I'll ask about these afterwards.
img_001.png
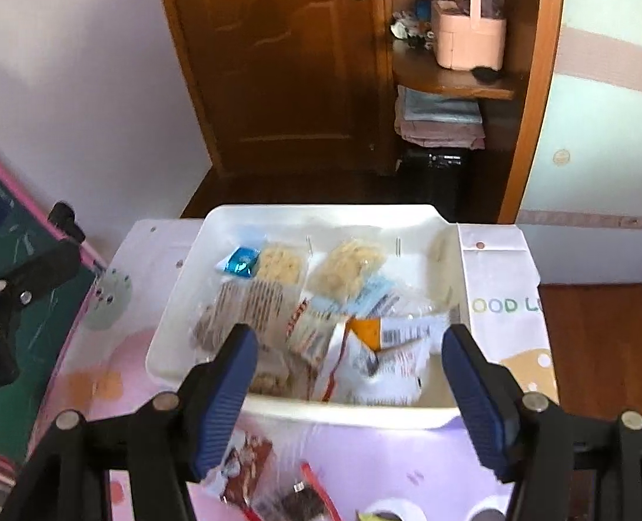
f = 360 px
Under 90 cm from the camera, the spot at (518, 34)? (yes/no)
Yes.
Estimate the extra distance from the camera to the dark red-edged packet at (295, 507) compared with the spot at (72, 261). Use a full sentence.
The depth gap between the spot at (72, 261) and the farther dark red-edged packet at (295, 507) is 14.7 cm.
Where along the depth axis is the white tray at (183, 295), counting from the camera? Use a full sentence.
The z-distance from the camera to the white tray at (183, 295) is 39.2 cm.
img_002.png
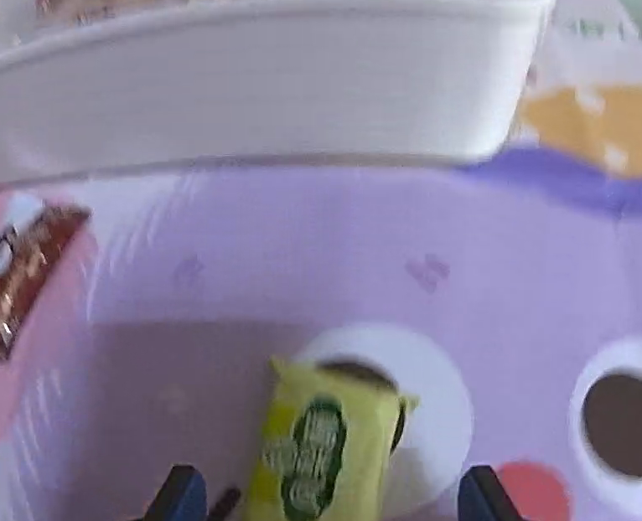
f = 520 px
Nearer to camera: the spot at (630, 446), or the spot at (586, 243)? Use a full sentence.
Weighing the spot at (630, 446) against the spot at (586, 243) for camera distance, the nearer is the spot at (630, 446).
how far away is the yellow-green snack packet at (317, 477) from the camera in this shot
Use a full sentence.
The yellow-green snack packet at (317, 477) lies at roughly 13.0 cm from the camera.
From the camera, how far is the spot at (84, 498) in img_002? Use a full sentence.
The scene depth at the spot at (84, 498) in img_002 is 14.9 cm.
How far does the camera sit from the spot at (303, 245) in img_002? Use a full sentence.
From the lens, the spot at (303, 245) in img_002 is about 19.8 cm away.
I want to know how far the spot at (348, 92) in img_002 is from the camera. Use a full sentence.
The spot at (348, 92) in img_002 sits 18.5 cm from the camera.
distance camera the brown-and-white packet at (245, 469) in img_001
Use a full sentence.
The brown-and-white packet at (245, 469) in img_001 lies at roughly 31.3 cm from the camera.
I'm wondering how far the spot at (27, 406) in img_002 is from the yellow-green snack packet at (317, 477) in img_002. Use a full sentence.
As the crow flies, the yellow-green snack packet at (317, 477) in img_002 to the spot at (27, 406) in img_002 is 12.2 cm.
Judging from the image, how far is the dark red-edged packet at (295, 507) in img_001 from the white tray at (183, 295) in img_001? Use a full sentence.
In the real scene, the dark red-edged packet at (295, 507) in img_001 and the white tray at (183, 295) in img_001 are separated by 25.7 cm, point to point.
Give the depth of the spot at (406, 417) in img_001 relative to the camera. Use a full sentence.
From where the picture was taken, the spot at (406, 417) in img_001 is about 28.8 cm away.
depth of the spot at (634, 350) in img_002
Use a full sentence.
The range from the camera to the spot at (634, 350) in img_002 is 15.9 cm.
